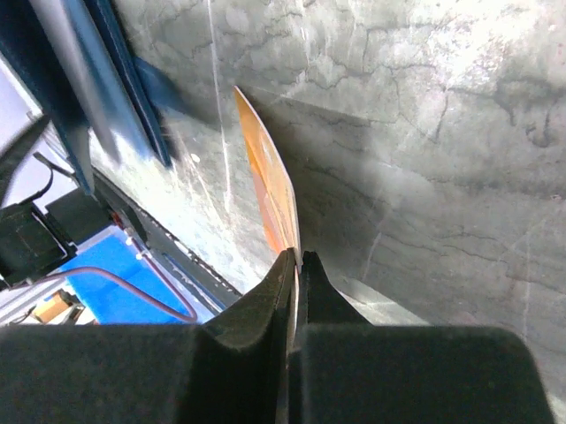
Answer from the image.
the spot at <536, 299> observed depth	0.08 m
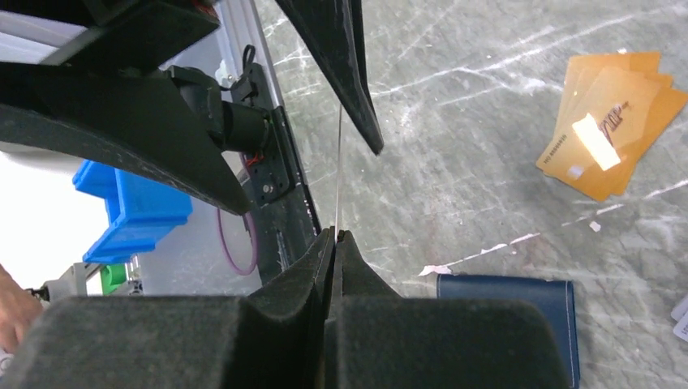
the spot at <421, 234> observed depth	0.34 m
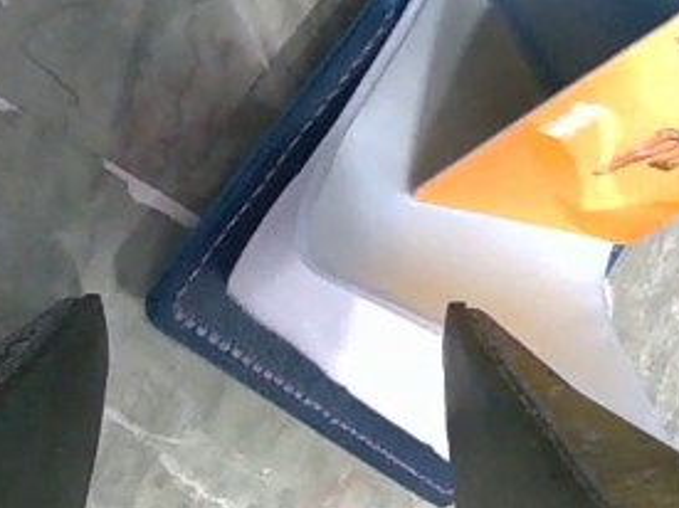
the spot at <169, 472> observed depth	0.18 m
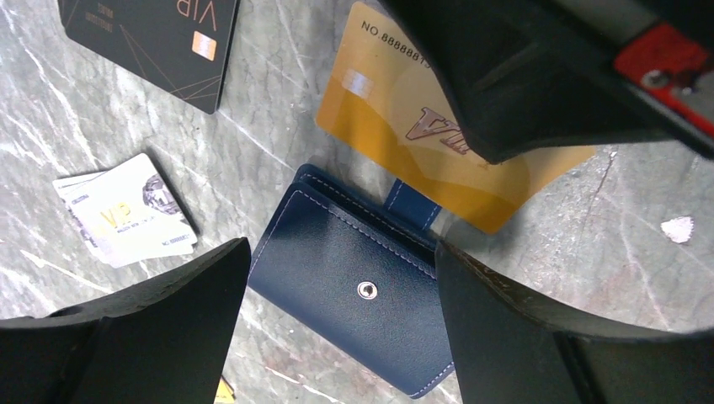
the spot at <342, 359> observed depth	0.21 m
